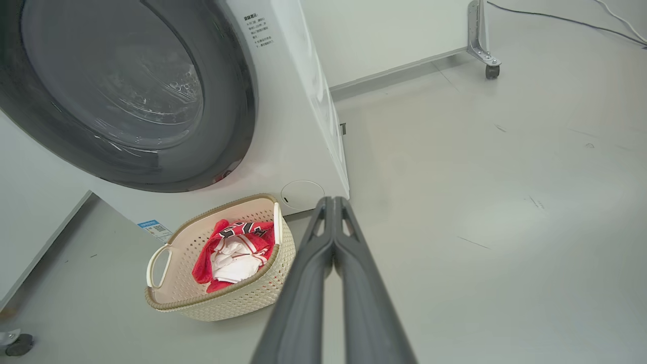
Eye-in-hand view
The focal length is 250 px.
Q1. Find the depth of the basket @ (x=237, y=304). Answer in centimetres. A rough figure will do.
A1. 48 centimetres.

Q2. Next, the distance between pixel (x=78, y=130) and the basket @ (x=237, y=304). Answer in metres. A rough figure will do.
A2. 0.48 metres.

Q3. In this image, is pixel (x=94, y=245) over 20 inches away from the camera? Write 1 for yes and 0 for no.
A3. 1

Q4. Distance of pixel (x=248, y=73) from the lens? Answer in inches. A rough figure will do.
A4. 15 inches.

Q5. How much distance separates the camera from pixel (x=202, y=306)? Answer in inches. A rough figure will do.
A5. 18 inches.

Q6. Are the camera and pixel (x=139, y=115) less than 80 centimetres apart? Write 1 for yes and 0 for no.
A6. 1

